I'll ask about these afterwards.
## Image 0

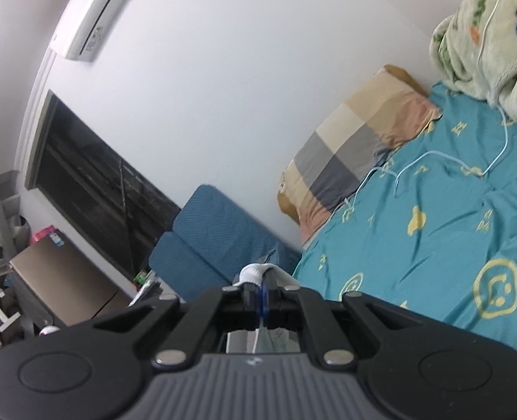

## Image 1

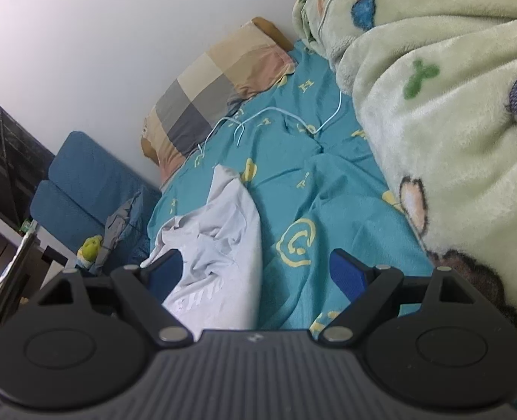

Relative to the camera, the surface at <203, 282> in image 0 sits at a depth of 163 centimeters.
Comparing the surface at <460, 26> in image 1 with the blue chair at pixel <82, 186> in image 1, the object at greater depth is the blue chair at pixel <82, 186> in image 1.
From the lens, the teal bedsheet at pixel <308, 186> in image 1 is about 45 centimeters away.
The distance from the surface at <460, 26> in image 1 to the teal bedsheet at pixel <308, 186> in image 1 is 33 centimeters.
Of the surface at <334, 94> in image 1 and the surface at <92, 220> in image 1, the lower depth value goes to the surface at <334, 94> in image 1.
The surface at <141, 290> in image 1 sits 8 centimeters from the camera.
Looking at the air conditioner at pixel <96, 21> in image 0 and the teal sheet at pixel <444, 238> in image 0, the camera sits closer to the teal sheet.
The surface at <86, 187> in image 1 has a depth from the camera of 140 centimeters.
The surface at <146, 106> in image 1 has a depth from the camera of 128 centimeters.
